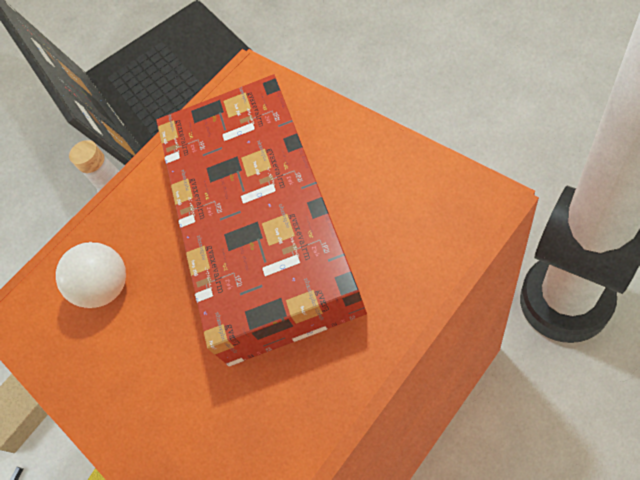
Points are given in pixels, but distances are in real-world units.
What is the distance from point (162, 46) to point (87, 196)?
0.297 m

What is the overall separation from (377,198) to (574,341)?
364 mm

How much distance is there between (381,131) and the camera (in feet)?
1.359

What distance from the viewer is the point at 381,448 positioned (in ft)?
1.247

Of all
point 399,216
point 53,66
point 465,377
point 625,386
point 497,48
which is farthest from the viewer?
point 497,48

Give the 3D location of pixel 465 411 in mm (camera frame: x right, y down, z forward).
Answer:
(158, 186, 622)

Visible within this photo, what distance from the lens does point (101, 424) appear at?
35.2 cm

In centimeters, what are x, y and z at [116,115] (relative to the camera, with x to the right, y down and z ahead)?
(-32.2, -19.7, 91.0)

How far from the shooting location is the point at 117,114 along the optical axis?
0.926m

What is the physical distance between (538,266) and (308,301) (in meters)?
0.411

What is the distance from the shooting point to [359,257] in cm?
37.0

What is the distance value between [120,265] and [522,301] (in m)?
0.451

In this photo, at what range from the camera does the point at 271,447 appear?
325 mm

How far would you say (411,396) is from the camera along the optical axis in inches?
14.55

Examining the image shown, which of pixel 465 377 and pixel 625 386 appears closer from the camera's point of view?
pixel 465 377

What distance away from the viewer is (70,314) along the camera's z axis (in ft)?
1.290

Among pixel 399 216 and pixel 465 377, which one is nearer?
pixel 399 216
